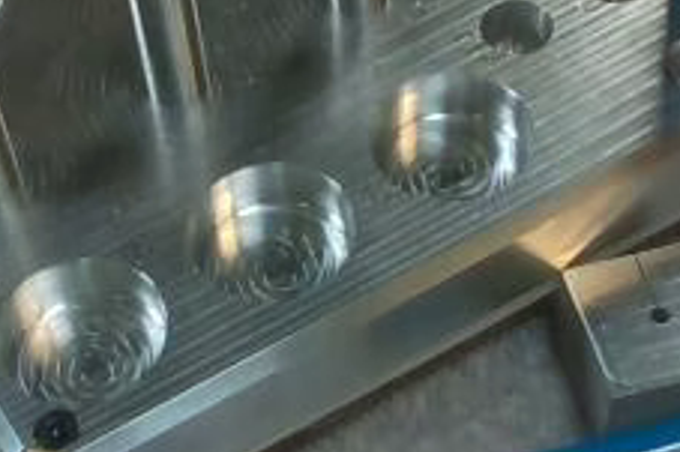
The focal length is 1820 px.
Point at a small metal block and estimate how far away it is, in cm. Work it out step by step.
Location: (654, 342)
Edge pixels: (633, 255), (677, 414)
Apparent size = √((677 - 633)² + (414 - 255)²) = 165 px
Physical size ≈ 4.3 cm
Depth = focal length × physical size / apparent size = 1820 × 4.3 / 165 = 47.4 cm
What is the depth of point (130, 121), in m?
0.462
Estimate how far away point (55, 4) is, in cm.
48.4
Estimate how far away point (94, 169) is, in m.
0.454
